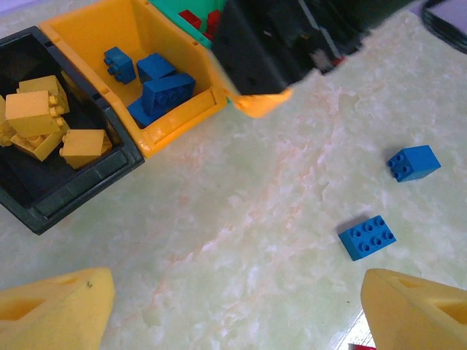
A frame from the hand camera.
Input: How far should the hand move laterally to line up with the blue brick seen at (372,235)? I need it in inches.
Output: Measured left/right from the fingertips, the blue brick seen at (372,235) sits 5.7 in right.
Input: Say the depth of the yellow lego seen at (83,145). I need it in inches.
Output: The distance between the lens and the yellow lego seen at (83,145) is 11.6 in.
Input: Distance from the jaw tips to the blue brick seen at (372,235) along the approach axis? I need it in inches.
Output: The forward distance from the fingertips along the tool axis to the blue brick seen at (372,235) is 6.6 in.
Input: Is the gripper more to the left than the yellow lego seen at (83,145) is? Reply YES or NO.
Output: NO
